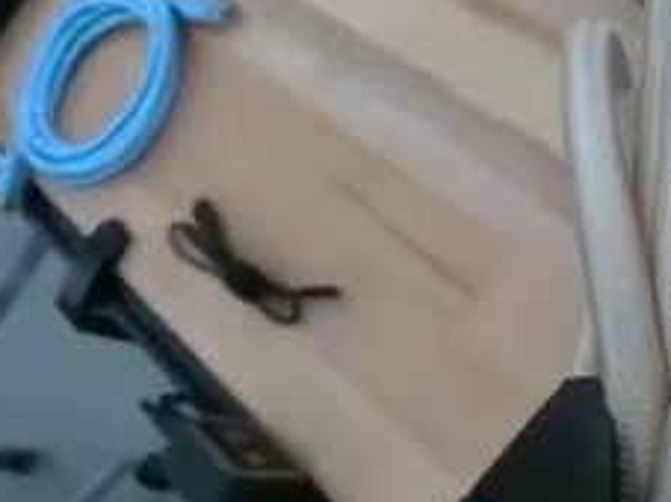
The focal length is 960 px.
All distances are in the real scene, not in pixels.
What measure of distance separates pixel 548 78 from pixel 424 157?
0.072 meters

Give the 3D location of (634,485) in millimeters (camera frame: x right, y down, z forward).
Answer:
(28, 22, 85)

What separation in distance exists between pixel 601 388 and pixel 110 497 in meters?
1.724

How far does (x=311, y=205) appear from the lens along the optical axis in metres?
0.503

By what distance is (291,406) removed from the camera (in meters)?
0.470

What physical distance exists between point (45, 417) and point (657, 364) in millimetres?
1937

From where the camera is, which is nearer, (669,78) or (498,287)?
(669,78)

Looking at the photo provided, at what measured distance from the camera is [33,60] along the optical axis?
0.669 meters

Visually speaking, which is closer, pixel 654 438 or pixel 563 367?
pixel 654 438

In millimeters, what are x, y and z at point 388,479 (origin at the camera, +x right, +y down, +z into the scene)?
(25, 100, 423)

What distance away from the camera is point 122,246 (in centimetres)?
58.3

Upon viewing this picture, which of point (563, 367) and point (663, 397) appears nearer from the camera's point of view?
point (663, 397)

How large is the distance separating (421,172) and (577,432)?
383 millimetres

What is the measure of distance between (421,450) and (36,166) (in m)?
0.341

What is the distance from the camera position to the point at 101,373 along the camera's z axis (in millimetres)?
1862

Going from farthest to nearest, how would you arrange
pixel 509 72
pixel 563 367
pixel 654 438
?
pixel 509 72 > pixel 563 367 > pixel 654 438

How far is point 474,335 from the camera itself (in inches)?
16.41

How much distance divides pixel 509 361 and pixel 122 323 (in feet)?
0.821

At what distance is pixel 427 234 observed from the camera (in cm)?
45.0

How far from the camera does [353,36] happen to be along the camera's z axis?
0.522 meters

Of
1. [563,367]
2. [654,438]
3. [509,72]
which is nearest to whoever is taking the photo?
[654,438]

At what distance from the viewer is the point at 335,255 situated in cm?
48.3

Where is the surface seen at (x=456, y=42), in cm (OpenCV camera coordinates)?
(6.1, -10.4, 47.5)
